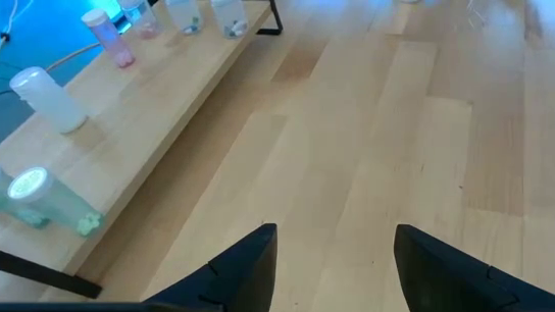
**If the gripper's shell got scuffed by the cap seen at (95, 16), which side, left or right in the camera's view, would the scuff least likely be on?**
Right

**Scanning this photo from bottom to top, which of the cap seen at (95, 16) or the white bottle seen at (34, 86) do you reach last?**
The cap

